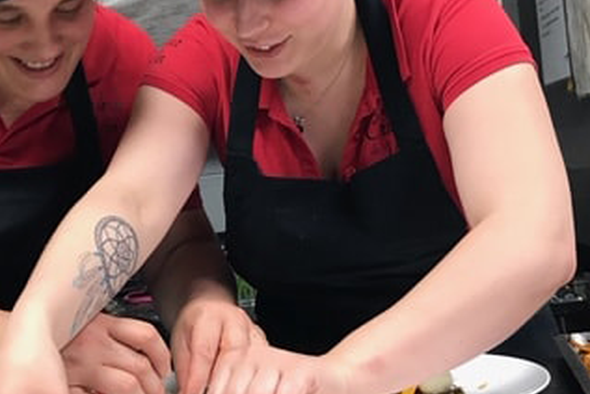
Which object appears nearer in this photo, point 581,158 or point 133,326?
point 133,326

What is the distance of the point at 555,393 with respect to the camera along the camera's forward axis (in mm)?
1339

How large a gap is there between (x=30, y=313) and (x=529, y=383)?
677 millimetres

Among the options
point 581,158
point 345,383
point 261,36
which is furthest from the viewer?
point 581,158

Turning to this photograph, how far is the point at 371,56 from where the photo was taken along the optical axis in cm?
143

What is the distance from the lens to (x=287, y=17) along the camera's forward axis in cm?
123

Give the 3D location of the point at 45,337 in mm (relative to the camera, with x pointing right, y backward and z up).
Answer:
(-283, -1041, -160)

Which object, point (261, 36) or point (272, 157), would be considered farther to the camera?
point (272, 157)

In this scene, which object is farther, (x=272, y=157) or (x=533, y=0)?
(x=533, y=0)

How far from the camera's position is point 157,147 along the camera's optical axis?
4.33 ft

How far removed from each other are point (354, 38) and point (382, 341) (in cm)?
58

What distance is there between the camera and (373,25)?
1.42 m

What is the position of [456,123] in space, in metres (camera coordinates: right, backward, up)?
(0.21, -1.25, 0.10)

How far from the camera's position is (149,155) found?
1.31m

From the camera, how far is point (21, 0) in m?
1.19

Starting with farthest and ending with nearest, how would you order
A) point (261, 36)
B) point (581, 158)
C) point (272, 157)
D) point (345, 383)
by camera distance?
1. point (581, 158)
2. point (272, 157)
3. point (261, 36)
4. point (345, 383)

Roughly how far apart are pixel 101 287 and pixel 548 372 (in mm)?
650

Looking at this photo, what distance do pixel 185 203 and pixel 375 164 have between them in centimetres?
30

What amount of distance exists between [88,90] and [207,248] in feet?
1.06

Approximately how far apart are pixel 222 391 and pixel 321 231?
0.52 m

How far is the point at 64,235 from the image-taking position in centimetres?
117

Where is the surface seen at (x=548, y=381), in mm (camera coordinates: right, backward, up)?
(336, -1313, -249)

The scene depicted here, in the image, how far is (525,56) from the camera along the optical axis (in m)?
1.27
